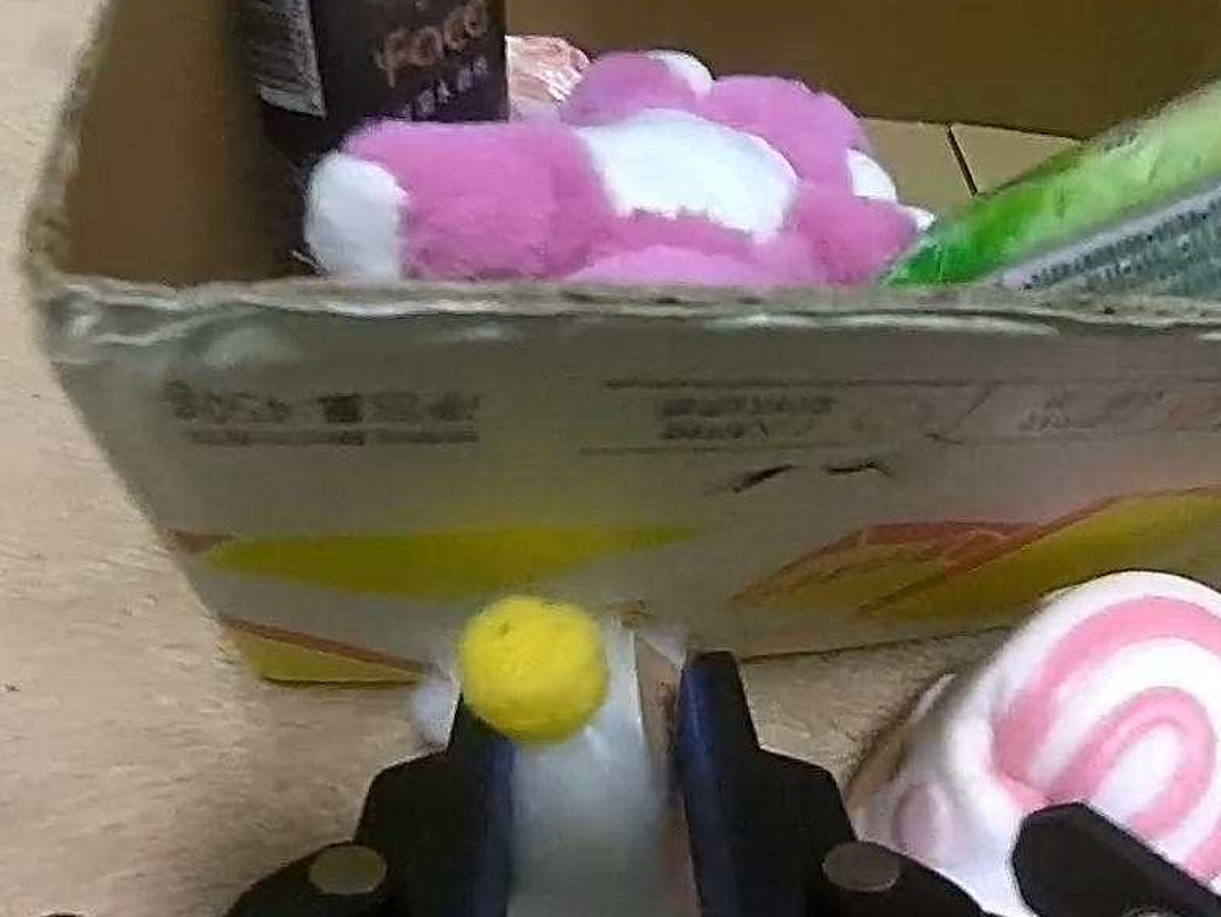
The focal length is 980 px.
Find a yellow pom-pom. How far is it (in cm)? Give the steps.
Position in the image: (533, 644)
Endpoints: (454, 663), (608, 678)
Apparent size = sqrt((608 - 454)^2 + (678 - 663)^2) = 155 px
Real size: about 1.7 cm
Depth = focal length * real size / apparent size = 980 * 1.7 / 155 = 10.7 cm
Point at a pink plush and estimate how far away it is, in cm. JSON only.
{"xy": [617, 179], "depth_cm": 12.9}
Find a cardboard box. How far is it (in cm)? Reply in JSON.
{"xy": [775, 415], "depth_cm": 8.4}
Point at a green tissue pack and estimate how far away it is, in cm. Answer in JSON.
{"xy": [1185, 210], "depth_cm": 9.3}
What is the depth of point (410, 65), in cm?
14.6
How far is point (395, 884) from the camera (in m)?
0.08
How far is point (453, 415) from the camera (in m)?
0.08
